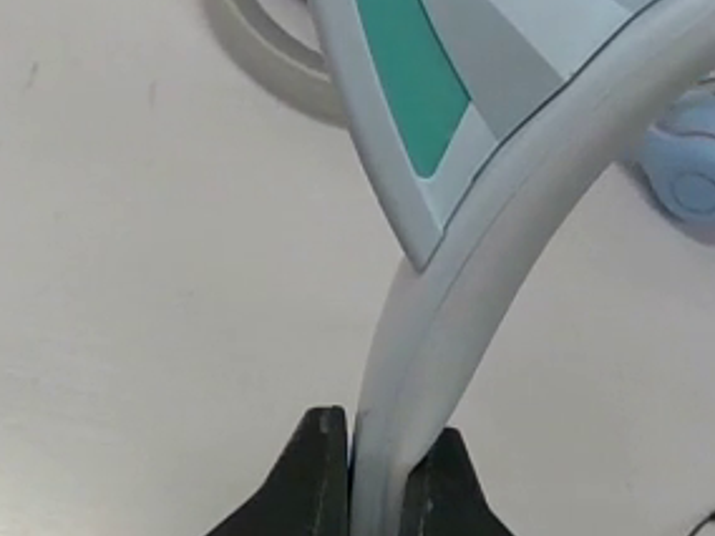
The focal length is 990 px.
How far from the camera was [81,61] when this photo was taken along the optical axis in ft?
1.884

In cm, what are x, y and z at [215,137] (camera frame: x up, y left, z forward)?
(7.4, 8.0, 57.8)

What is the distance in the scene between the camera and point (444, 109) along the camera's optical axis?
108 millimetres

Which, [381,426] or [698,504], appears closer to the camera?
[381,426]

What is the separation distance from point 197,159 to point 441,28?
475 mm

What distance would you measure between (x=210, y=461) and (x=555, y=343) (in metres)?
0.216

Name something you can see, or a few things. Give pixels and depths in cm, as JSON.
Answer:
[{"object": "headband", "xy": [454, 298], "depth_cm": 11.3}]

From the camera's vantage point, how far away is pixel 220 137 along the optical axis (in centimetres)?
57.9

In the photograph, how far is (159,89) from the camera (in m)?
0.581

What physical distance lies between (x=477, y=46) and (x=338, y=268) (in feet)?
1.518

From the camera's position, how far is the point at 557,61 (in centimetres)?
10.5

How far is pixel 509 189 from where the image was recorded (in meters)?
0.108

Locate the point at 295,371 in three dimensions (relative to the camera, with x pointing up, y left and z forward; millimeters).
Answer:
(-56, 33, 537)

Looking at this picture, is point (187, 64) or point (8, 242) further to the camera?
point (187, 64)

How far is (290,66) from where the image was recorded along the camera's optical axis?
1.871 ft

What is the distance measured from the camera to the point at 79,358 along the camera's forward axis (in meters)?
0.509

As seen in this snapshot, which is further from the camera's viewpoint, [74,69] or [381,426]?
[74,69]

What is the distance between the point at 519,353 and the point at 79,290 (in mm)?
248
